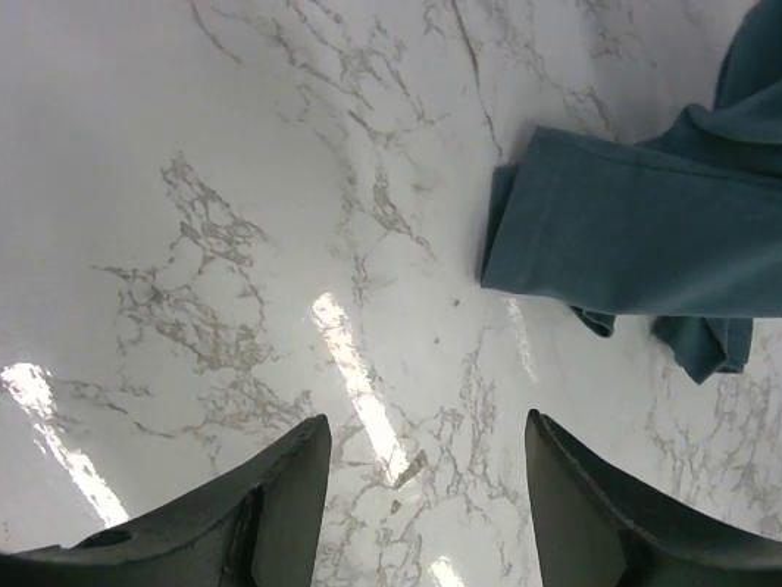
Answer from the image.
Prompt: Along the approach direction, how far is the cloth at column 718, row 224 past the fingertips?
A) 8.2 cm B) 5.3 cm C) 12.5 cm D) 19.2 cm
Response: C) 12.5 cm

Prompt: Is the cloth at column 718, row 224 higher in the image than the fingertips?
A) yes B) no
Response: A) yes

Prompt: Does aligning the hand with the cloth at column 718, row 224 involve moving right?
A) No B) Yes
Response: B) Yes

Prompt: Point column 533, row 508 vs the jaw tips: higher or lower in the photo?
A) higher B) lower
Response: B) lower

